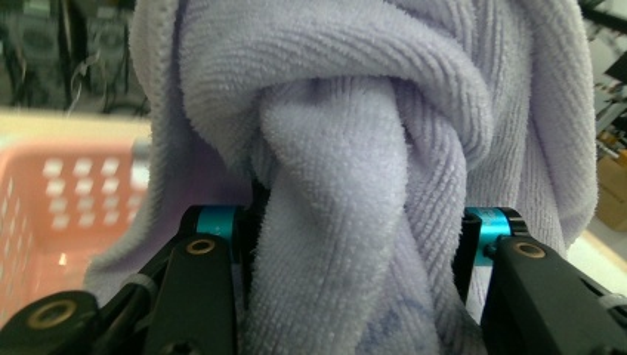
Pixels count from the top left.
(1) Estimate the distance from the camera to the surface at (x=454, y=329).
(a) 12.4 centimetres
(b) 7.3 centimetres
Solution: (b) 7.3 centimetres
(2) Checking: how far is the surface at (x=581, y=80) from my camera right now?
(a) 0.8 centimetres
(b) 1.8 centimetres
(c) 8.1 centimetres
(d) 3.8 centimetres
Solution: (c) 8.1 centimetres
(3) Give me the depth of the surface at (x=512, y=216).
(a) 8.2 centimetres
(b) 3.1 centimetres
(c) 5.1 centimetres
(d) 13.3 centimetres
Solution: (a) 8.2 centimetres
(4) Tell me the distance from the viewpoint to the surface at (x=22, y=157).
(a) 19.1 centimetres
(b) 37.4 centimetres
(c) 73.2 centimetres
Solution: (a) 19.1 centimetres
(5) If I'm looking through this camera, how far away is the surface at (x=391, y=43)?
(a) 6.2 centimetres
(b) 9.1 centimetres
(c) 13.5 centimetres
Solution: (a) 6.2 centimetres
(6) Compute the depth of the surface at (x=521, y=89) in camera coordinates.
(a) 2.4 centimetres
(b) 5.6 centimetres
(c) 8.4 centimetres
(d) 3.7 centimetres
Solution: (c) 8.4 centimetres
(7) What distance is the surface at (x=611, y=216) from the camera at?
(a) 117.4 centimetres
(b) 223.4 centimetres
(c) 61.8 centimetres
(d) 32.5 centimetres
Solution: (b) 223.4 centimetres
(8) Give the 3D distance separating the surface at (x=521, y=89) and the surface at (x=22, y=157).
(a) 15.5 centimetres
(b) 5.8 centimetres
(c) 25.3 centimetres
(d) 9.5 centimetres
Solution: (c) 25.3 centimetres
